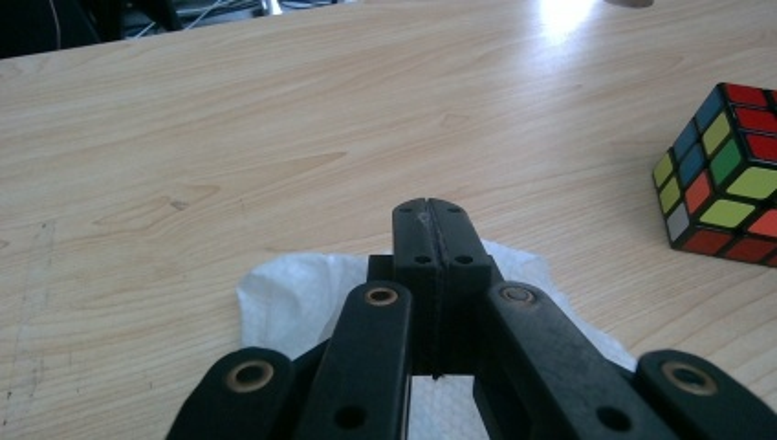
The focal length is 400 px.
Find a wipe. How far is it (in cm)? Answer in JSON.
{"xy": [292, 288], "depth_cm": 16.8}
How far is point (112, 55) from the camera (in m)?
0.303
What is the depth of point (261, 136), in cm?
24.2
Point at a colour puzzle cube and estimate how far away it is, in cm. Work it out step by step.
Pixel: (715, 169)
Edges: (714, 87), (714, 255)
Size in pixels = 255 - 87 = 168 px
Physical size ~ 7.7 cm
Distance = focal length * physical size / size in pixels = 400 * 7.7 / 168 = 18.3 cm
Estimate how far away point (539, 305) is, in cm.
7.0
